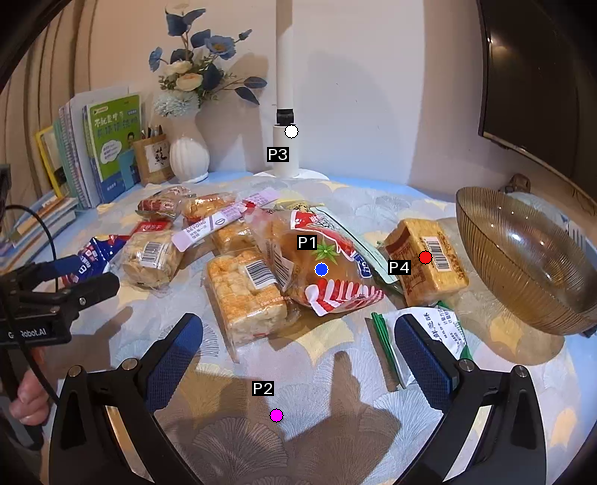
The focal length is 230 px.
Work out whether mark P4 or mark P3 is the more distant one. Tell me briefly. Mark P3, it's more distant.
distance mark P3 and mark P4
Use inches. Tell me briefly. ~12.5 inches
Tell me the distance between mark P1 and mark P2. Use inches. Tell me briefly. My estimate is 3.8 inches.
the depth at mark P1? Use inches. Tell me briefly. 5.1 inches, roughly.
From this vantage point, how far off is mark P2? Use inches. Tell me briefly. Maybe 4.5 inches.
